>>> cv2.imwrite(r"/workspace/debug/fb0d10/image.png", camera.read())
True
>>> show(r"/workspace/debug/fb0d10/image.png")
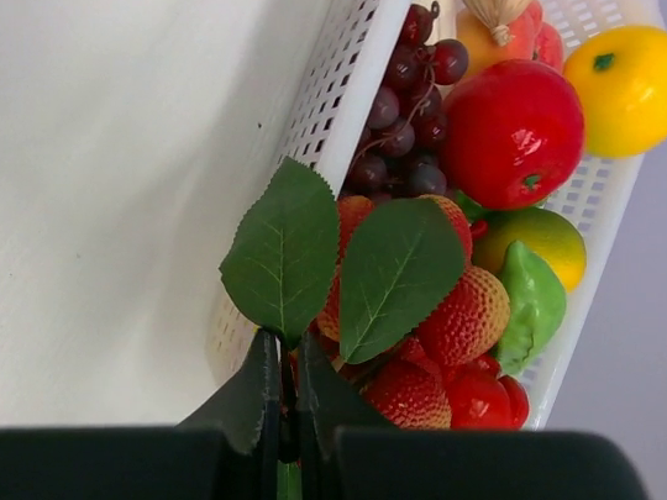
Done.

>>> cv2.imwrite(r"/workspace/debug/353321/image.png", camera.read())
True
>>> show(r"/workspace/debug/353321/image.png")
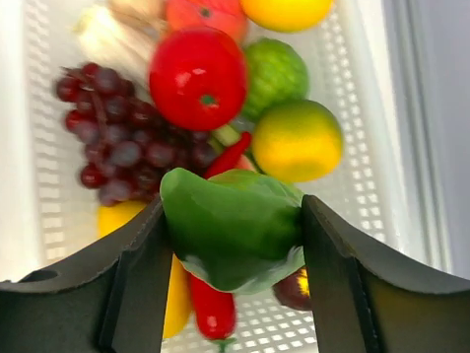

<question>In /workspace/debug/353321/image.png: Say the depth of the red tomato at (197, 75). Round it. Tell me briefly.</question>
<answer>Estimated at 27 cm.</answer>
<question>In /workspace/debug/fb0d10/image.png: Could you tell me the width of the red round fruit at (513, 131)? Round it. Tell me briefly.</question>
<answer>Maybe 7 cm.</answer>
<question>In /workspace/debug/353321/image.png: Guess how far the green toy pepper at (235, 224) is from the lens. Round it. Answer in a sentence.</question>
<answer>It's about 12 cm away.</answer>
